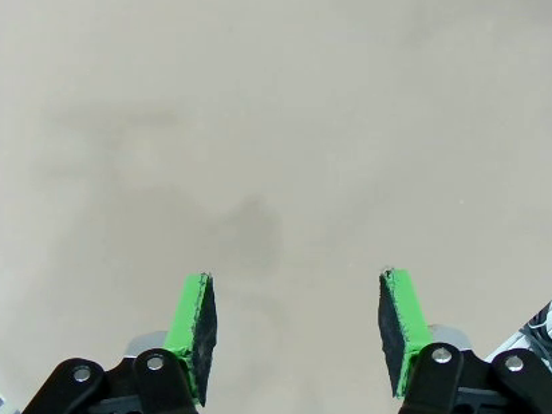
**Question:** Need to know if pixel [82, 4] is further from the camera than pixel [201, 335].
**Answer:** yep

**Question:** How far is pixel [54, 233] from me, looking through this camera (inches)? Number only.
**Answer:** 12.4

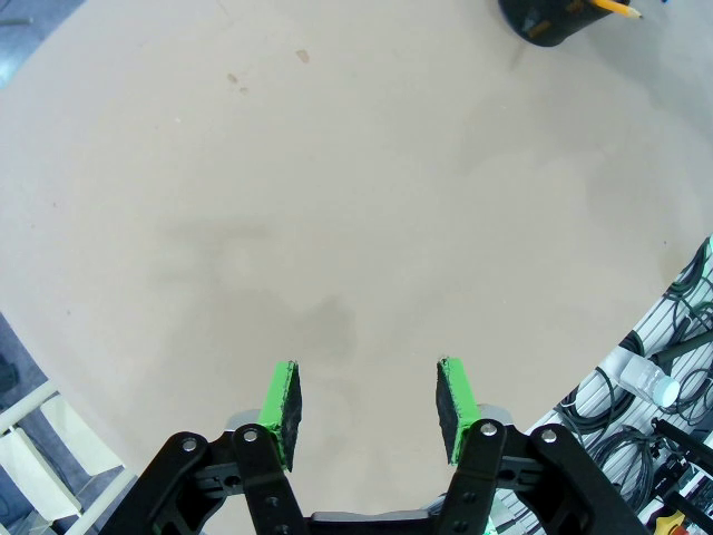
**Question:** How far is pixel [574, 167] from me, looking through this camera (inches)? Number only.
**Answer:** 12.9

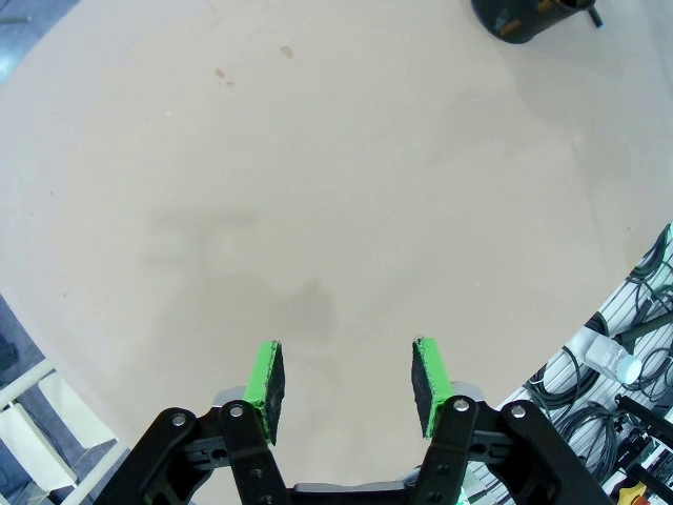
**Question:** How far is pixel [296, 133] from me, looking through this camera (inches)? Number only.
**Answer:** 11.8

